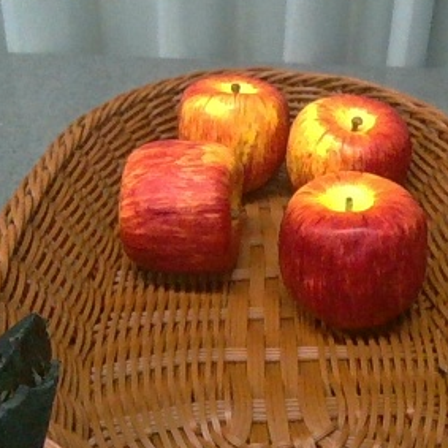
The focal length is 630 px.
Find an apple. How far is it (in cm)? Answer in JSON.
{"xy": [353, 250], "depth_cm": 25.9}
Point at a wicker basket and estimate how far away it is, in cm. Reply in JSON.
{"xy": [224, 428], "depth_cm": 25.0}
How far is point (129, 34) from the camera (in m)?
0.696
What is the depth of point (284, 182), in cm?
40.3
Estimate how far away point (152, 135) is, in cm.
41.4
